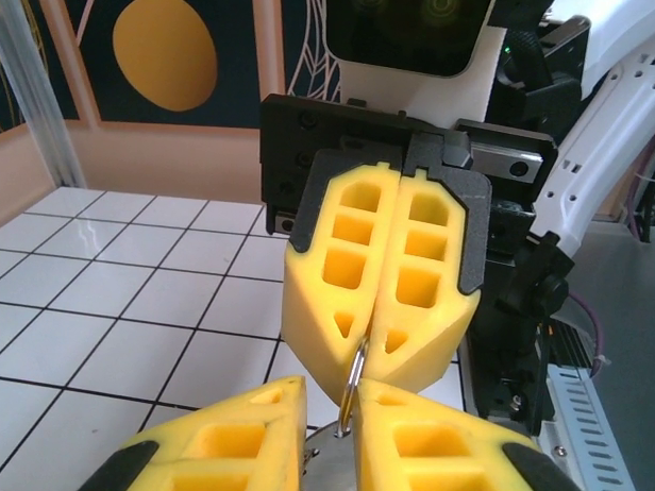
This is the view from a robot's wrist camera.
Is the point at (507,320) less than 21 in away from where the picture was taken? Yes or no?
Yes.

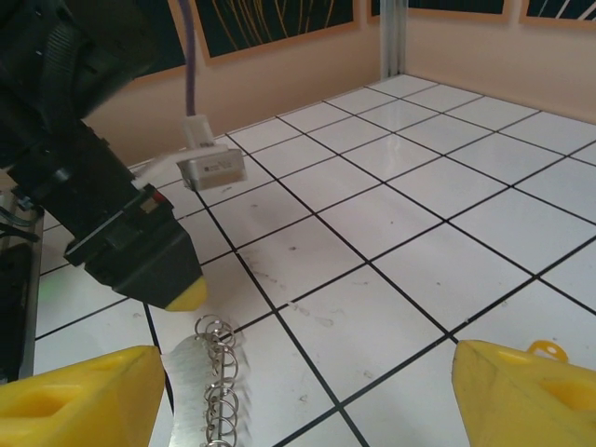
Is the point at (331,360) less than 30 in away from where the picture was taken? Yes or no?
Yes.

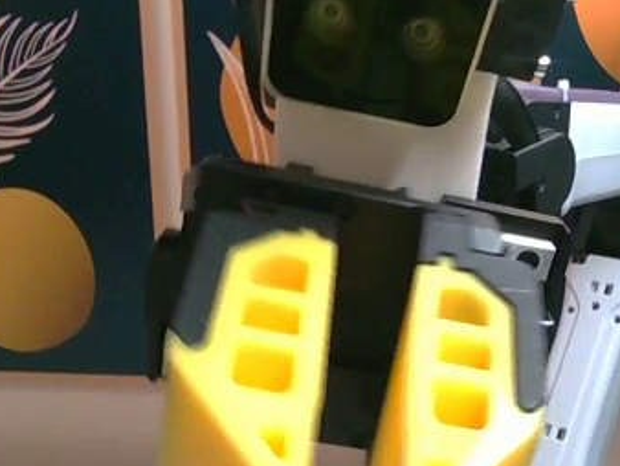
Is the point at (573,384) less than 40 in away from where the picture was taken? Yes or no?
Yes.

